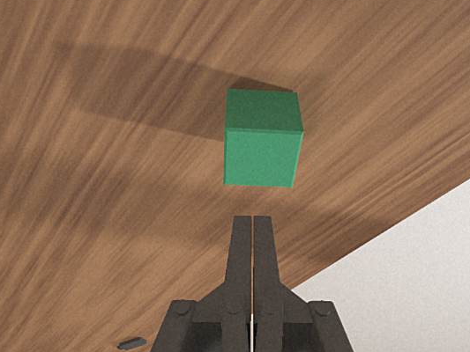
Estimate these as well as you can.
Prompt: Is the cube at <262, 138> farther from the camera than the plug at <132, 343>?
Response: No.

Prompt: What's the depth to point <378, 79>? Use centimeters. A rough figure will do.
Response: Looks like 23 cm.

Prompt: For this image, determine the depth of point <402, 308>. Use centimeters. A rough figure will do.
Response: 205 cm or so.

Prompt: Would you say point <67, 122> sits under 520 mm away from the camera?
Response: Yes.

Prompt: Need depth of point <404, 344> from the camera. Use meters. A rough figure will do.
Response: Somewhere near 2.35 m.

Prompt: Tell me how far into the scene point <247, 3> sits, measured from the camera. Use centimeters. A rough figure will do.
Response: About 21 cm.

